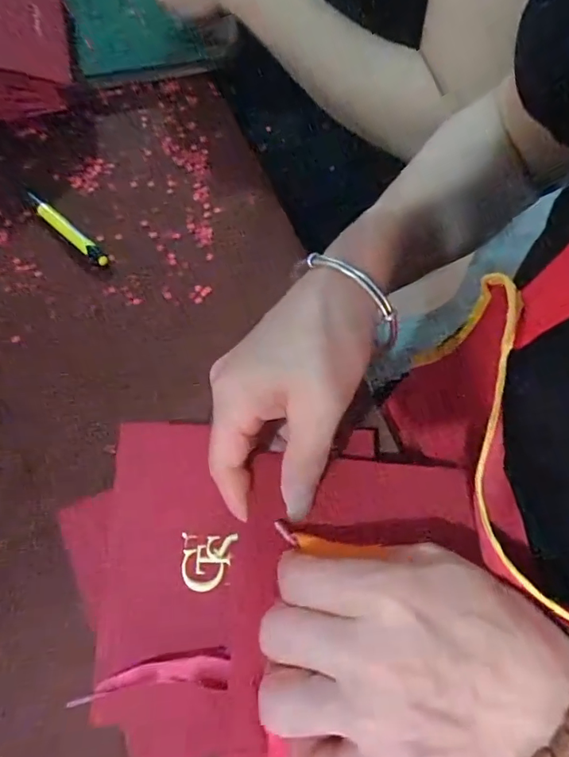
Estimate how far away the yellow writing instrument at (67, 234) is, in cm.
35.8
